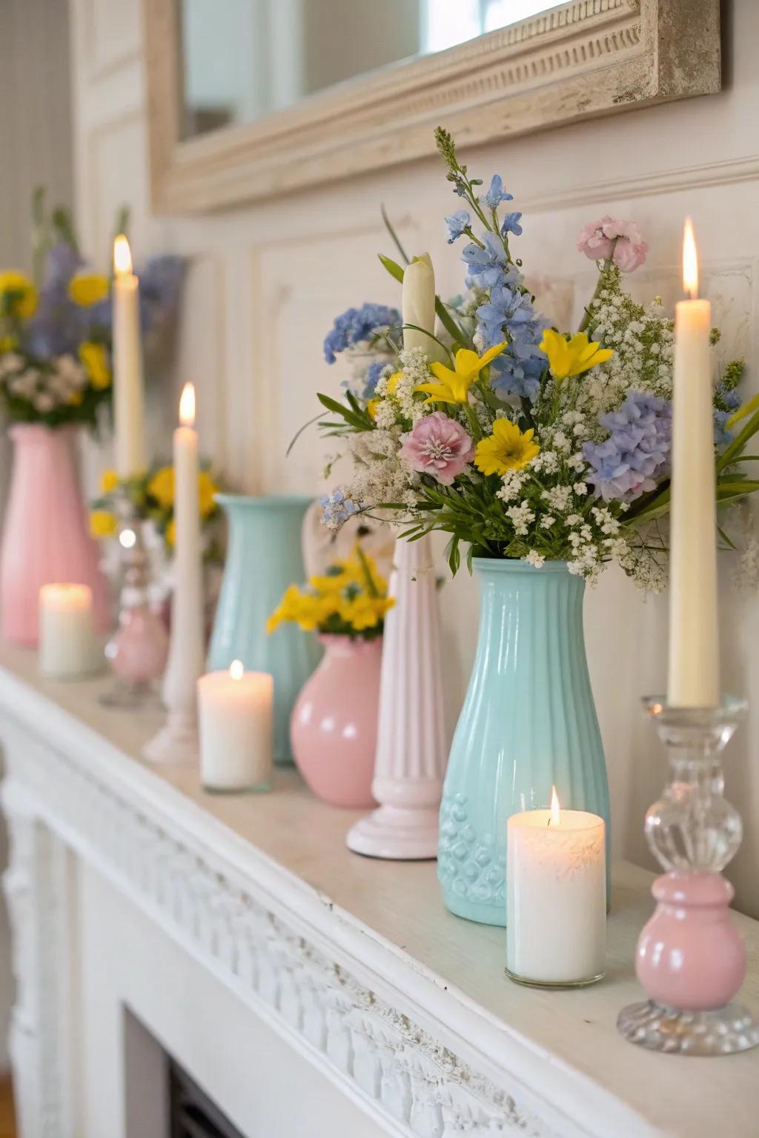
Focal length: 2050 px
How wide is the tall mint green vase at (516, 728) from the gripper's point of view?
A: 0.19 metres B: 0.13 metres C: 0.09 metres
C
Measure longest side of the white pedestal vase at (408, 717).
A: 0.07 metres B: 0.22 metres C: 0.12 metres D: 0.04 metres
B
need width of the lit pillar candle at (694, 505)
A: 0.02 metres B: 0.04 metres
A
